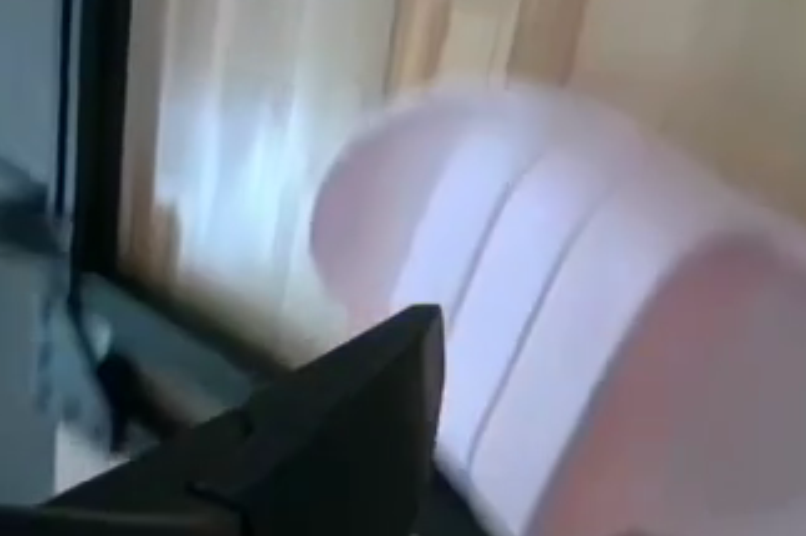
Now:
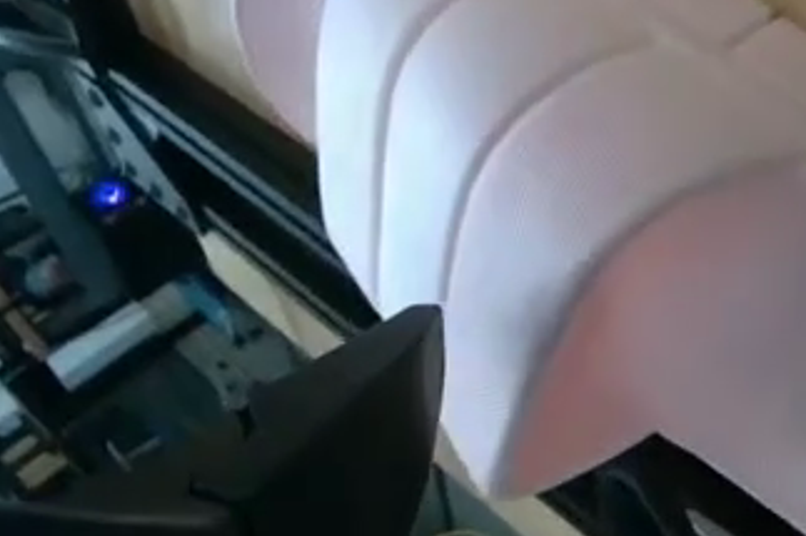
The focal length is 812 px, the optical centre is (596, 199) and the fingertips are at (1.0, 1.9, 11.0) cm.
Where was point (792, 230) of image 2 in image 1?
[767, 297]
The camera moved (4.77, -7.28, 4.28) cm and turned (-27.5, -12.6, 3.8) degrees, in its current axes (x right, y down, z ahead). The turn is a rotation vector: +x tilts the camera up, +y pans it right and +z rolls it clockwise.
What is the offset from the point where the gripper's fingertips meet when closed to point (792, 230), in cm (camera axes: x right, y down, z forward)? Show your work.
Match in image 1: (767, 297)
Lens distortion: small
Without the rotation = (767, 297) rotated by (27.5, 12.6, -3.8) degrees = (981, -137)
Shift in y = -137 − 230 = -367 px
Pixels from centre = -137 − 199 = -336 px
Depth = (focal length × move down − pixels from centre × move ahead) / shift = (812 × (-7.28) − (-336) × 4.28) / (-367) = (-5911.36 − (-1438.08)) / (-367) = -4473.28 / (-367) = 12.2 cm
Right of the camera = (x − centre x) × depth / focal length = (792 − 596) × 12.2 / 812 = 2.9 cm
Down from the camera = (y − centre y) × depth / focal length = (230 − 199) × 12.2 / 812 = 0.5 cm
From the fingertips = (right, down, depth) − fingertips = (2.9, 0.5, 12.2) − (1.0, 1.9, 11.0) = (1.9, -1.4, 1.2) cm
Between the fingers? no
